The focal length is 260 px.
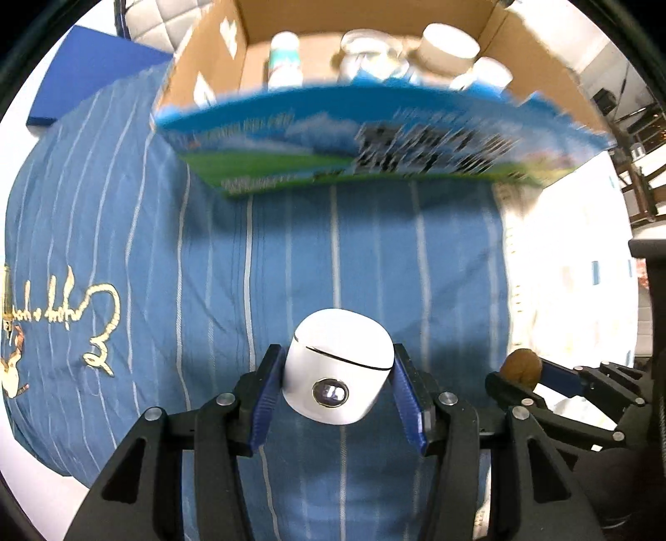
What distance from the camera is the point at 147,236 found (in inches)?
8.84

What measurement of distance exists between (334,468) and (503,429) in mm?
211

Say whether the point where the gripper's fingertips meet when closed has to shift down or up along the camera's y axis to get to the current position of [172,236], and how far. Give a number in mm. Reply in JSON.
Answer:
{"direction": "up", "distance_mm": 83}

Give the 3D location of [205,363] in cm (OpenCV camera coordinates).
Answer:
(-12.5, 7.8, 21.8)

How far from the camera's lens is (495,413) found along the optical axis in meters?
0.074

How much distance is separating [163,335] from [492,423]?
276 mm

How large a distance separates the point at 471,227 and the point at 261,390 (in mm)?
231

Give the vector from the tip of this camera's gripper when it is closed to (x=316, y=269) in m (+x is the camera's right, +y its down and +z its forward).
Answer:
(-0.015, -0.047, 0.095)

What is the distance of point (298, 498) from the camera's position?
21.0cm

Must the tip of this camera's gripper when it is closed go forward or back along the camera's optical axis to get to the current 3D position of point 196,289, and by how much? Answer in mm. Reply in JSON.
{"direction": "forward", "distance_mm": 94}

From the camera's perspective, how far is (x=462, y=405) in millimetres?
74

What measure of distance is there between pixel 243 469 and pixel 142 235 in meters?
0.281

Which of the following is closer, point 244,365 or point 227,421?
point 227,421

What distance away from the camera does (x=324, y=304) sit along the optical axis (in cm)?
22.2

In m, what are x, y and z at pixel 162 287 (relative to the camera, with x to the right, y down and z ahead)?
(-0.178, 0.004, 0.221)

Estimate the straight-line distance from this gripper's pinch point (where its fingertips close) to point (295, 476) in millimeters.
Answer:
194

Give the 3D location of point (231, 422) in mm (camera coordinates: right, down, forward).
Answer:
(-34, 46, 71)

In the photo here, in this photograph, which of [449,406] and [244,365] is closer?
[449,406]

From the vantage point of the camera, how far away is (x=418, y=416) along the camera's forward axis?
7.3cm

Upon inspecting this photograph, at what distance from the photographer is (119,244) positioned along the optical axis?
217mm

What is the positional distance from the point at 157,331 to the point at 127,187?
0.187m

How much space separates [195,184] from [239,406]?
0.247 m

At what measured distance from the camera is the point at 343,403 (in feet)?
0.362

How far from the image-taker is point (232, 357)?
22.1cm

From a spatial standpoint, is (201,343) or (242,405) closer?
(242,405)
